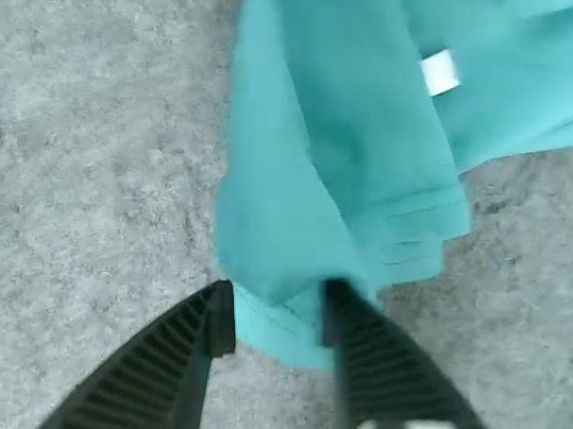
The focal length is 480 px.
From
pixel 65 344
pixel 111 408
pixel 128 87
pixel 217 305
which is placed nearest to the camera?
pixel 111 408

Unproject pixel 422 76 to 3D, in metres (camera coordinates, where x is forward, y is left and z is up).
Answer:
(0.171, -0.048, 0.048)

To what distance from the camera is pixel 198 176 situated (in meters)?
0.212

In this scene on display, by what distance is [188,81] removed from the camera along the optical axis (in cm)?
20.0

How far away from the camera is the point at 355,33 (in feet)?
0.548

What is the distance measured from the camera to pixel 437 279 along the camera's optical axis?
232 mm

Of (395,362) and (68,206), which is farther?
(68,206)

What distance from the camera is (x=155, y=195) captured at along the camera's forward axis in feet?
0.702

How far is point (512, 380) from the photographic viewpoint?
9.92 inches

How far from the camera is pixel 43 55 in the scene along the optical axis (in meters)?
0.194

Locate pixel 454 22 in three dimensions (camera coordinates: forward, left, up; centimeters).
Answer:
(17.0, -5.8, 6.6)

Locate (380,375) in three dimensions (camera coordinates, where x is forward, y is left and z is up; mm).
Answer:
(92, -18, -30)

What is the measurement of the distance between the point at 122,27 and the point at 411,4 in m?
0.112

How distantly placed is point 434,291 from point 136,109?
6.32 inches

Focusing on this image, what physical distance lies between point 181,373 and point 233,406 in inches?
6.67

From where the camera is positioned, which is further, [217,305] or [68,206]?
[68,206]

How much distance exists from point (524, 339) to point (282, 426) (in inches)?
5.14

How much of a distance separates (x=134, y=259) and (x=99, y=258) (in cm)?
1.6

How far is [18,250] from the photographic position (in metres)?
0.219

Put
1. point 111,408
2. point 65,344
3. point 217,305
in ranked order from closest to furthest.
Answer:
point 111,408
point 217,305
point 65,344

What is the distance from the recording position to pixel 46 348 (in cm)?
23.5

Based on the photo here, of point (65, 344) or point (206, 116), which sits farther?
point (65, 344)

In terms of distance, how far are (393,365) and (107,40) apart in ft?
0.556
